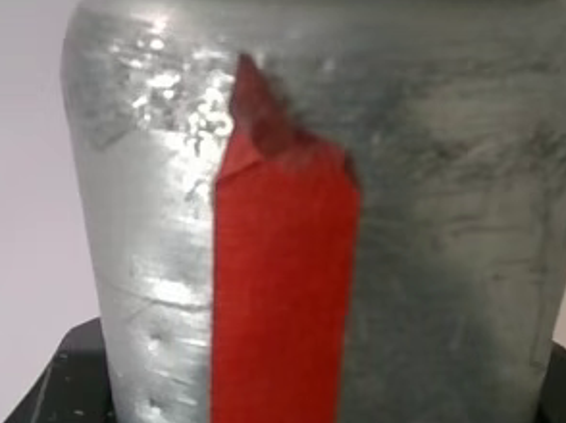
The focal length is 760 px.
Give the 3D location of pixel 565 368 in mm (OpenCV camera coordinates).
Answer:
(29, 16, 80)

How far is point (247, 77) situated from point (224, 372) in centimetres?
2.2

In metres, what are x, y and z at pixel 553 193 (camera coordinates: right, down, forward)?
(0.021, -0.001, 0.060)

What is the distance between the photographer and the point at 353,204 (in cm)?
5.5

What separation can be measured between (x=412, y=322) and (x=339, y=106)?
1.7 cm

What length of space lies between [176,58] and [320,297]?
0.067 ft

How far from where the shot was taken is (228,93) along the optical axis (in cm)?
5.5

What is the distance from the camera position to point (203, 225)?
2.21 inches

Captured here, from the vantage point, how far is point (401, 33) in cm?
5.6

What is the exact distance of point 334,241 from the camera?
5.5 centimetres

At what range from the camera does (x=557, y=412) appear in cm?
7.1

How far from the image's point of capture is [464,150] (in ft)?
0.18

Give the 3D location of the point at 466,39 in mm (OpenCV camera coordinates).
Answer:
(13, -12, 57)

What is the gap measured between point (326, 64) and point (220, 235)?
14mm

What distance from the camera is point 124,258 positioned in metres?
0.06

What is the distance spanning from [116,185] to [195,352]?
0.01 meters

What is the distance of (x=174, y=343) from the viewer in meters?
0.06
